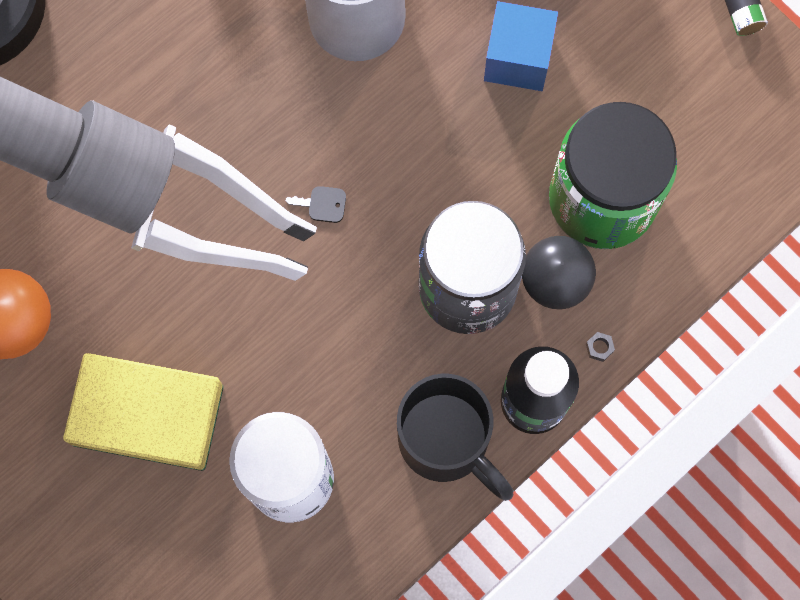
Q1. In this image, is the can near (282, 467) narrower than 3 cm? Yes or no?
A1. no

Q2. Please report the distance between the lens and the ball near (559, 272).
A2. 112.5 cm from the camera.

